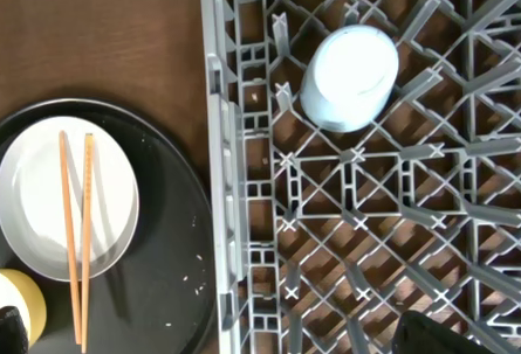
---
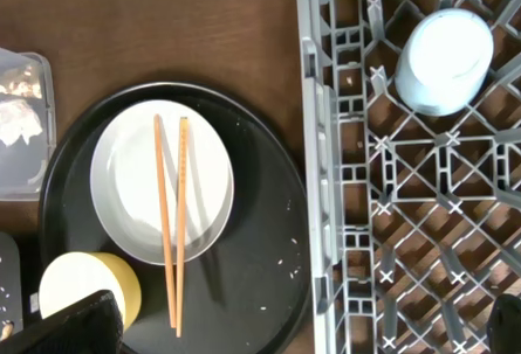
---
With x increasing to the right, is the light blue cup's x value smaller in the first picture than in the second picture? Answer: Yes
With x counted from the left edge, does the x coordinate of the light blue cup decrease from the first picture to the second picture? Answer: No
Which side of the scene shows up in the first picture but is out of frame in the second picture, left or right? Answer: Right
